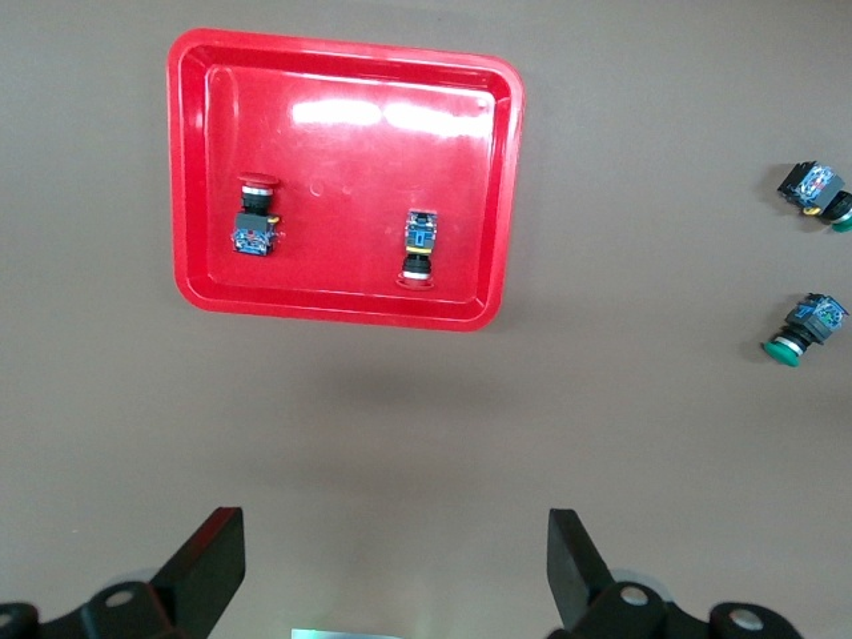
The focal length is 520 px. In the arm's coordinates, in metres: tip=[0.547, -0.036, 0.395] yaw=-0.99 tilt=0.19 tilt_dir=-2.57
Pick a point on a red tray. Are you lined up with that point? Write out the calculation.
Red tray: at (348, 175)
Where the gripper would land: (419, 285)
Error right in the picture ≈ -0.070 m
Error up in the picture ≈ 0.110 m
Picture right, in the arm's axes = (cos(yaw), sin(yaw)) = (cos(-0.99), sin(-0.99)) = (0.549, -0.836)
Picture up, in the arm's axes = (-sin(yaw), cos(yaw)) = (0.836, 0.549)
Move = error right · picture right + error up · picture up = -0.070 · (0.549, -0.836) + 0.110 · (0.836, 0.549) = (0.054, 0.119) m
New position = tip + move = (0.547, -0.036) + (0.054, 0.119) = (0.601, 0.083) m
Length of the move = √(0.054² + 0.119²) = 0.131 m
Lined up (within 0.02 m)? 0.131 ≥ 0.02, so no
